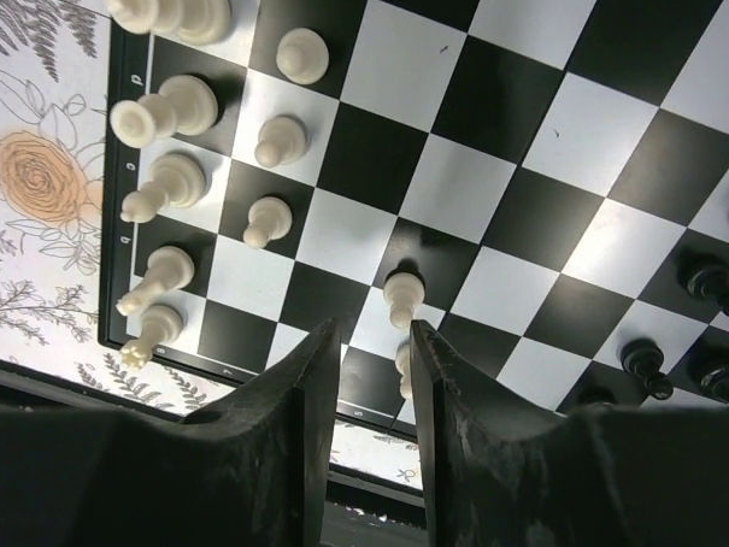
Operator: Determine whether the spot at pixel (425, 399) is positioned at a distance of less than 20cm from the camera. Reply YES or NO.
Robot: YES.
Operator: Point to a stray cream pawn. If it isn't there, say "n/a".
Robot: (404, 295)
Operator: Estimate the distance from the camera to the spot at pixel (75, 396). Give it in centimeters. Number only.
Robot: 26.5
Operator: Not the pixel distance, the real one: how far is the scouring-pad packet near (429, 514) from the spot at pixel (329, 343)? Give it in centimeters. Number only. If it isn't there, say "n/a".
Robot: n/a
